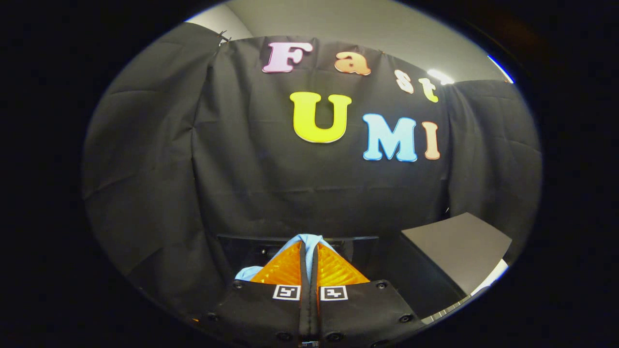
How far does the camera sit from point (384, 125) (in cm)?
77.1

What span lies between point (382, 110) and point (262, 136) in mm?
670

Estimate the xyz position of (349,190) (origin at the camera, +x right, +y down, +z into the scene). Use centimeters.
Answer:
(19.2, 6.1, 80.9)

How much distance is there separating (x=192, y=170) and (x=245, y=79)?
0.570 metres

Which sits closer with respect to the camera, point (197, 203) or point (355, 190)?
point (197, 203)

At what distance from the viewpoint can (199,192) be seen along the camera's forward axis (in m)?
0.600

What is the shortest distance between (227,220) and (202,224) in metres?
0.137

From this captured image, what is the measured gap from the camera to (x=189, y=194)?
0.550 m

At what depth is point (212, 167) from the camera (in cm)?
61.2

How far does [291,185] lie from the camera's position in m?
0.759

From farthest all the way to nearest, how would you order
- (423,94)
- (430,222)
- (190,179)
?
(430,222) → (423,94) → (190,179)

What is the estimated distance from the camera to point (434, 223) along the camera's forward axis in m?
0.331

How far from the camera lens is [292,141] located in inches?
28.40

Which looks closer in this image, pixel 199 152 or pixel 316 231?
pixel 199 152

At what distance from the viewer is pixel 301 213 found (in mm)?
795

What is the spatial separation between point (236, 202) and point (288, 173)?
0.300 metres

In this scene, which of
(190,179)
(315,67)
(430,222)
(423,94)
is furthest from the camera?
(430,222)

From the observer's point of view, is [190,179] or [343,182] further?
[343,182]

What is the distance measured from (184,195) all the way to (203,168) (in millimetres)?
163

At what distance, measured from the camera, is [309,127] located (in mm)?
727

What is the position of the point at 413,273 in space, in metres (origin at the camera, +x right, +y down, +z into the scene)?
(0.232, 0.247, 0.245)

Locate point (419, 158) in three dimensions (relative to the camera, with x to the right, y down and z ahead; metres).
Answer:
(0.673, -0.157, 0.825)

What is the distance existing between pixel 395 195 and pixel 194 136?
1.127m
